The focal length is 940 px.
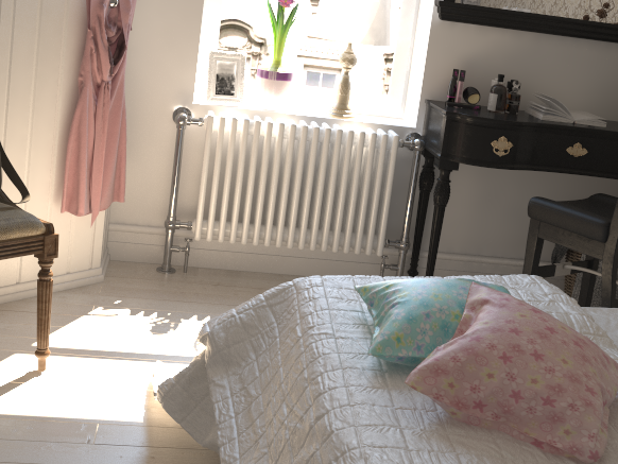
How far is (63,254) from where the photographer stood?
354cm

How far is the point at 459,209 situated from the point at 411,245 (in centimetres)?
26

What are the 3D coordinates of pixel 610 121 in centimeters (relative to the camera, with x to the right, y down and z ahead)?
(131, -48, 403)

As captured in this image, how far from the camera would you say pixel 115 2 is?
10.9ft

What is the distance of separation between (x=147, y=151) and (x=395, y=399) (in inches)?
92.9

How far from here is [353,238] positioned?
3.96 metres

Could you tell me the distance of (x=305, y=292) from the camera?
2.34m

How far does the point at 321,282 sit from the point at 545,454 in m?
0.87

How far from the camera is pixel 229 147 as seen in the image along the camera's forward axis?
3750mm

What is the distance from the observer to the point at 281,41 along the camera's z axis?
3.90m

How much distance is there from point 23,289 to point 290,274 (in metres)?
1.15

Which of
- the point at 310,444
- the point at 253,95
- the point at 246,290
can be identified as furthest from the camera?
the point at 253,95

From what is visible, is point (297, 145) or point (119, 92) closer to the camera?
point (119, 92)

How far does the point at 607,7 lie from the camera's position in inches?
155

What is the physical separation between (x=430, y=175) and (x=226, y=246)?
3.01 ft

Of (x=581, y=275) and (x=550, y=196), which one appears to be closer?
(x=581, y=275)

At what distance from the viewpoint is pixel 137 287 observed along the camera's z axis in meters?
3.69

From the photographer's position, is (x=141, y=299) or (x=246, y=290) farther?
(x=246, y=290)

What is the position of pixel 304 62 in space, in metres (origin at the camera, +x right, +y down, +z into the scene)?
(-0.02, -0.75, 4.10)

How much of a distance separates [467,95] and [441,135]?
1.00ft

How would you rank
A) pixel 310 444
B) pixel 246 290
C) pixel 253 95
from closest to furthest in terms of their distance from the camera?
pixel 310 444, pixel 246 290, pixel 253 95

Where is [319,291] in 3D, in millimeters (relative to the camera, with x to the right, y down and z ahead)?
(25, 143, 2311)

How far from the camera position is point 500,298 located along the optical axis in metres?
1.87
